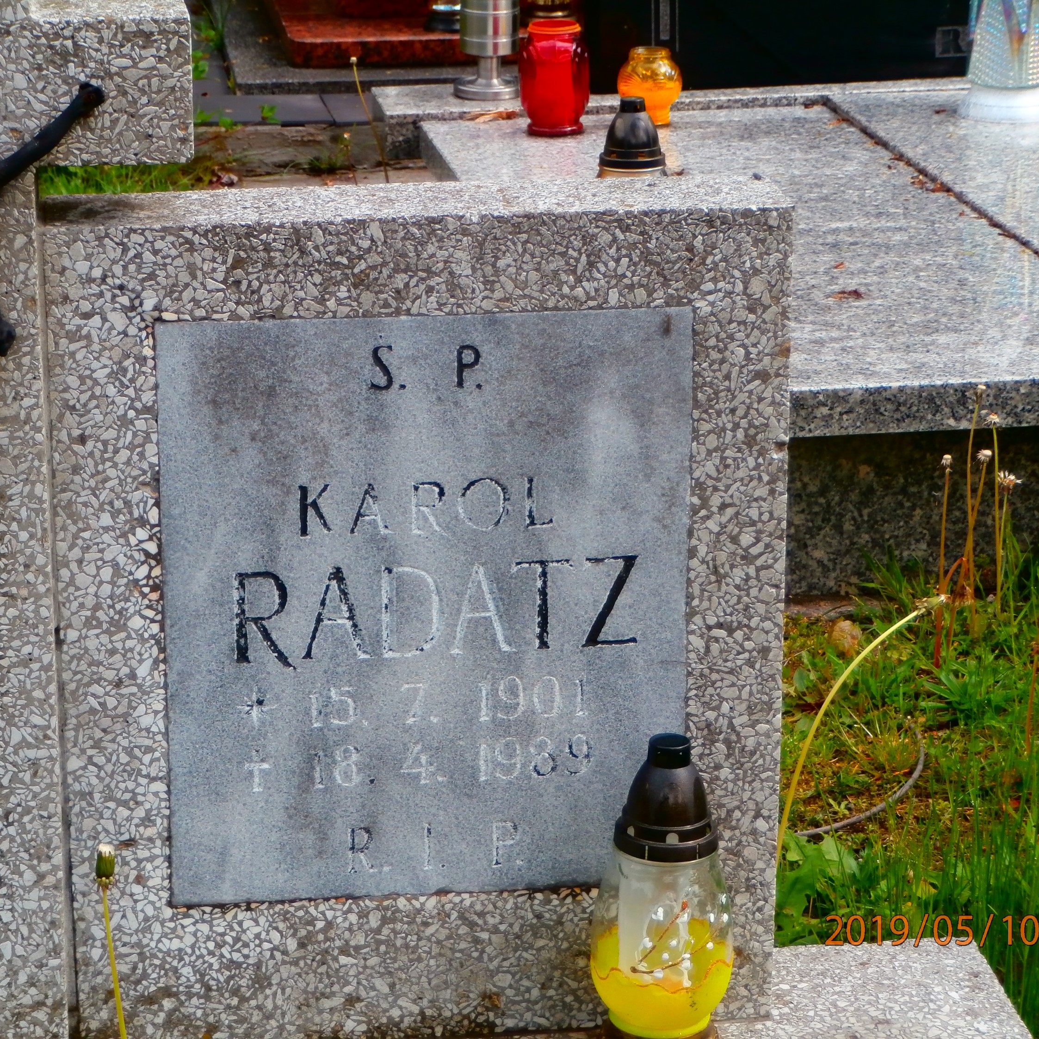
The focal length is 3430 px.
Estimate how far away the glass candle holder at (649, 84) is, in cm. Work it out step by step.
Edges: (655, 46), (656, 125)
True size ≈ 11.6 cm
Size in the image = √((656 - 655)² + (125 - 46)²) = 79 px
Depth = focal length × true size / size in the image = 3430 × 11.6 / 79 = 503.6 cm
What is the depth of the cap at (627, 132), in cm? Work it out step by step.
Edges: (632, 96), (632, 176)
True size ≈ 9.6 cm
Size in the image = 176 - 96 = 80 px
Depth = focal length × true size / size in the image = 3430 × 9.6 / 80 = 411.6 cm
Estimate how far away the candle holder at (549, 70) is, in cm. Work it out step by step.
Edges: (554, 18), (553, 136)
True size ≈ 17.1 cm
Size in the image = √((554 - 553)² + (136 - 18)²) = 118 px
Depth = focal length × true size / size in the image = 3430 × 17.1 / 118 = 497.1 cm
